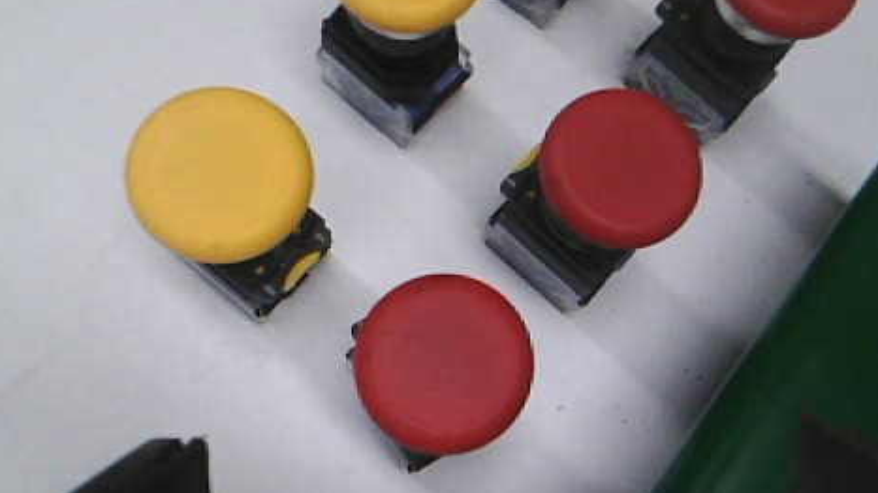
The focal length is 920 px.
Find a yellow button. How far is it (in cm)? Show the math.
Location: (219, 159)
Edges: (156, 238), (283, 111)
Size in pixels = √((283 − 156)² + (238 − 111)²) = 180 px
Physical size ≈ 3.8 cm
Distance from the camera = focal length × physical size ÷ size in pixels = 920 × 3.8 ÷ 180 = 19.4 cm
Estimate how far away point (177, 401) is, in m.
0.25
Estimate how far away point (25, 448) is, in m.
0.24
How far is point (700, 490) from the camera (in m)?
0.20
